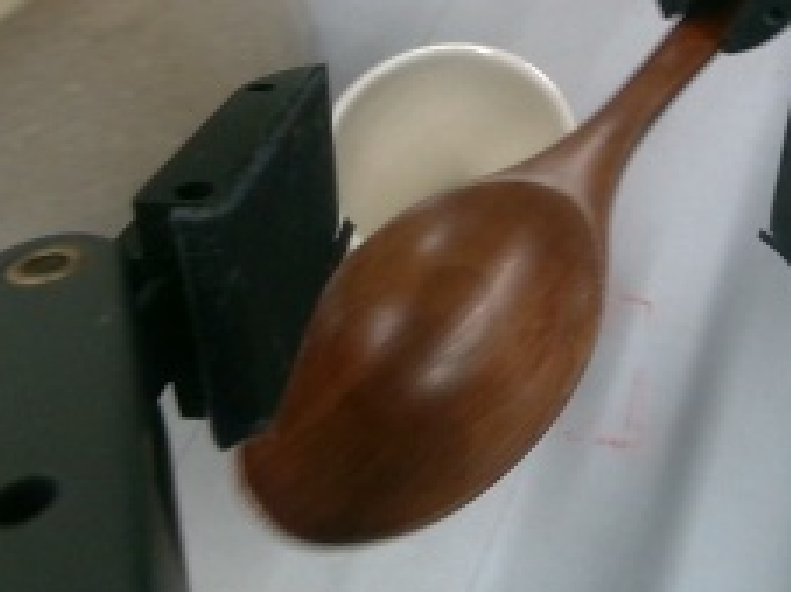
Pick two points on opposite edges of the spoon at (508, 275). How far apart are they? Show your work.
Physical size ≈ 3.5 cm
Edges: (398, 217), (596, 321)
Apparent size = √((596 − 398)² + (321 − 217)²) = 224 px
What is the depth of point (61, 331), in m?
0.065
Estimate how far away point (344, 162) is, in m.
0.187
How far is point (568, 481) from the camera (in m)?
0.209
